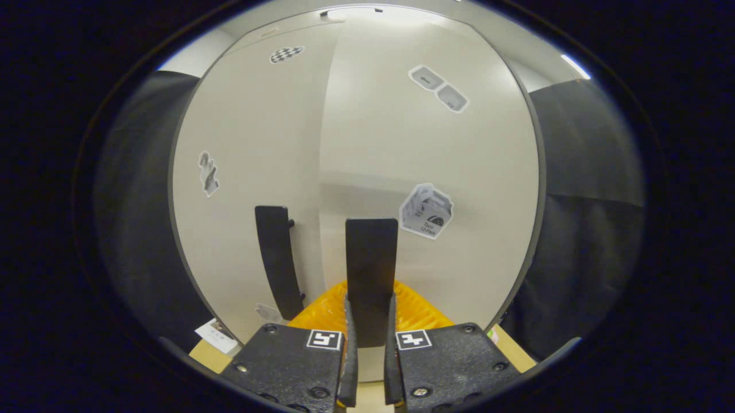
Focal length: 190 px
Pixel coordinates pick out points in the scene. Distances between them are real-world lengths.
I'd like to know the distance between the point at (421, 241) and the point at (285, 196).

13.8 centimeters

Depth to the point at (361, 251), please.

10.7 centimeters

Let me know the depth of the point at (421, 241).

16.2 centimeters

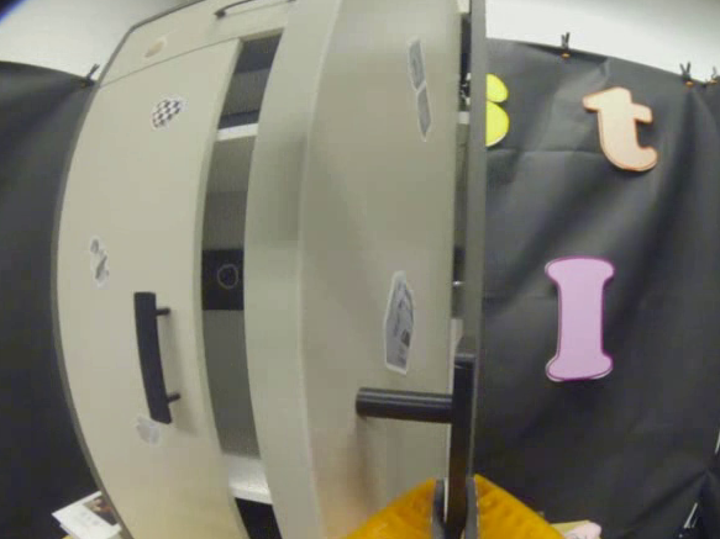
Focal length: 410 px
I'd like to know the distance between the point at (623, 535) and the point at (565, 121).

136.6 centimeters

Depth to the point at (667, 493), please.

68.0 centimeters

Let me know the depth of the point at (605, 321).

77.1 centimeters

